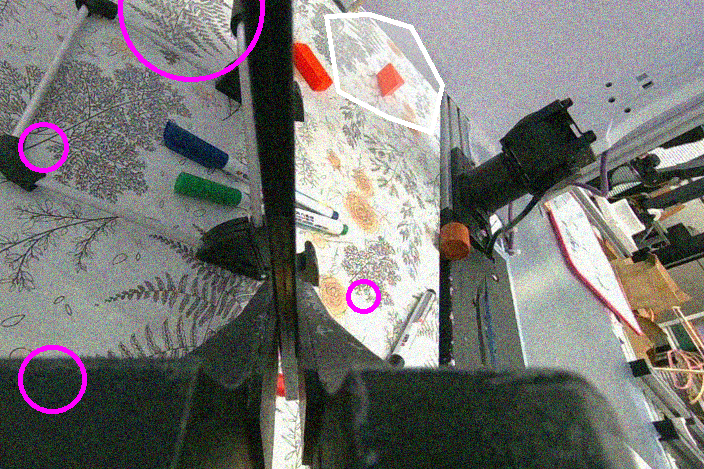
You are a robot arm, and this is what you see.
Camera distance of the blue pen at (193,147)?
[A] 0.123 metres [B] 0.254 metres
B
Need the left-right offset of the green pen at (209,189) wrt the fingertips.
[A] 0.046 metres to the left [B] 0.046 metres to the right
A
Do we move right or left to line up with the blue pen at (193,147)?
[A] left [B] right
A
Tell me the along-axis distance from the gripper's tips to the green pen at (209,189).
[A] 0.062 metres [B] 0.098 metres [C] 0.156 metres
B
